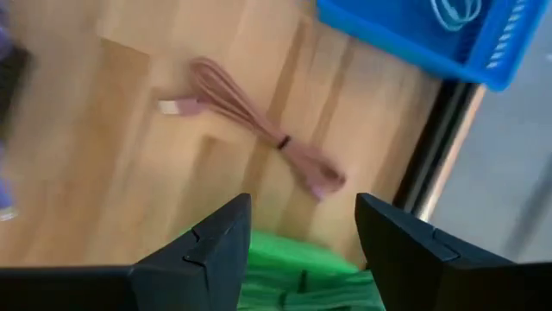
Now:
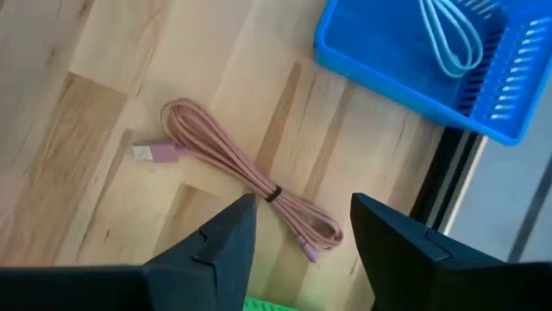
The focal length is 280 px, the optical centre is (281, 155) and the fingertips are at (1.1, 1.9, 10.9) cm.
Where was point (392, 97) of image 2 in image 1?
[391, 51]
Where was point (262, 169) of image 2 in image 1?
[273, 120]
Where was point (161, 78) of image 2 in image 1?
[181, 40]
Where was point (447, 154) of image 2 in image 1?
[444, 104]
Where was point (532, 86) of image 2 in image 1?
[521, 34]
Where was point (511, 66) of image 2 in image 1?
[508, 15]
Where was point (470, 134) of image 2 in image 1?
[465, 85]
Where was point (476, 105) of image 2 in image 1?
[472, 56]
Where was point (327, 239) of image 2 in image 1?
[332, 182]
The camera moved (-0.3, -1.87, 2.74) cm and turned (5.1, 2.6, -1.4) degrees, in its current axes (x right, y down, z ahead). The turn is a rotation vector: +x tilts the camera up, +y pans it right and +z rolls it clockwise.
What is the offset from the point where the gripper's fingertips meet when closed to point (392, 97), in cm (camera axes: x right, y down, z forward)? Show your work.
Same point in image 1: (391, 51)
Lens distortion: small
Corrected for the turn = (391, 51) rotated by (-5.1, -2.6, 1.4) degrees = (376, 82)
Shift in x = 376 − 392 = -16 px
Pixels from centre = 376 − 281 = 95 px
Depth = (focal length × move right − pixels from centre × move ahead) ÷ shift = (280 × (-0.3) − 95 × 2.74) ÷ (-16) = (-84 − 260.3) ÷ (-16) = -344.3 ÷ (-16) = 21.5 cm
Right of the camera = (x − centre x) × depth ÷ focal length = (392 − 281) × 21.5 ÷ 280 = 8.5 cm
Down from the camera = (y − centre y) × depth ÷ focal length = (97 − 155) × 21.5 ÷ 280 = -4.5 cm
Offset = (right, down, depth) − fingertips = (8.5, -4.5, 21.5) − (1.1, 1.9, 10.9) = (7.4, -6.4, 10.6) cm
Between the fingers? no
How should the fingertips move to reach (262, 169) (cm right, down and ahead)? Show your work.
Same point in image 1: (273, 120)
Lens distortion: small
Corrected for the turn = (273, 120) rotated by (-5.1, -2.6, 1.4) degrees = (261, 145)
Shift in y = 145 − 169 = -24 px
Pixels from centre = 145 − 155 = -10 px
Depth = (focal length × move down − pixels from centre × move ahead) ÷ shift = (280 × (-1.87) − (-10) × 2.74) ÷ (-24) = (-523.6 − (-27.4)) ÷ (-24) = -496.2 ÷ (-24) = 20.7 cm
Right of the camera = (x − centre x) × depth ÷ focal length = (262 − 281) × 20.7 ÷ 280 = -1.4 cm
Down from the camera = (y − centre y) × depth ÷ focal length = (169 − 155) × 20.7 ÷ 280 = 1.0 cm
Offset = (right, down, depth) − fingertips = (-1.4, 1.0, 20.7) − (1.1, 1.9, 10.9) = (-2.5, -0.9, 9.8) cm
Between the fingers? no
